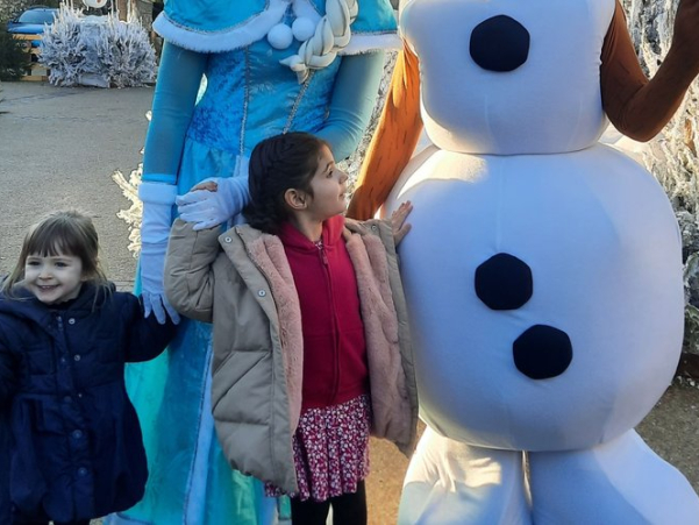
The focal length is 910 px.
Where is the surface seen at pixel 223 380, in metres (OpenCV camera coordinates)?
(-0.27, 0.25, 1.97)

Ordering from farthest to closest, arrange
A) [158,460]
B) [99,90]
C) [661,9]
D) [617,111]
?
1. [99,90]
2. [661,9]
3. [158,460]
4. [617,111]

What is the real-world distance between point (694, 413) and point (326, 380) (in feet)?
7.13

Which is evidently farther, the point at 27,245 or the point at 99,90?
the point at 99,90

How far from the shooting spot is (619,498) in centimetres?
211

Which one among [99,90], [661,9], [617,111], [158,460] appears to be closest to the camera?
[617,111]

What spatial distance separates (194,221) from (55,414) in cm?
58

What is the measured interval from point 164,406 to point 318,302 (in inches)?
23.7

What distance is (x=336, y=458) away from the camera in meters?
2.07

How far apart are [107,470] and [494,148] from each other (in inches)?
46.4

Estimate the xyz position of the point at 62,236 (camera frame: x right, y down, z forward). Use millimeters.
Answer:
(-660, -59, 2115)

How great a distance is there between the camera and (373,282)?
6.69 ft

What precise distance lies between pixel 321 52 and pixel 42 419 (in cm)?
106

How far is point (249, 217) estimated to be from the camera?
201 centimetres

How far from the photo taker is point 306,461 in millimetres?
2053

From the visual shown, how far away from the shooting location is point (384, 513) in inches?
114

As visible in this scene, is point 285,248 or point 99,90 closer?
point 285,248

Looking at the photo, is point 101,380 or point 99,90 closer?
point 101,380

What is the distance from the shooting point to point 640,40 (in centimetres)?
395

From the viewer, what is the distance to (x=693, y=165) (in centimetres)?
379

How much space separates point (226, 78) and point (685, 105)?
236 centimetres

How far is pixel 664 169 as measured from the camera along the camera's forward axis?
12.7 feet

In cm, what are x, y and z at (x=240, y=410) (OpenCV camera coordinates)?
(-23, 31, 194)
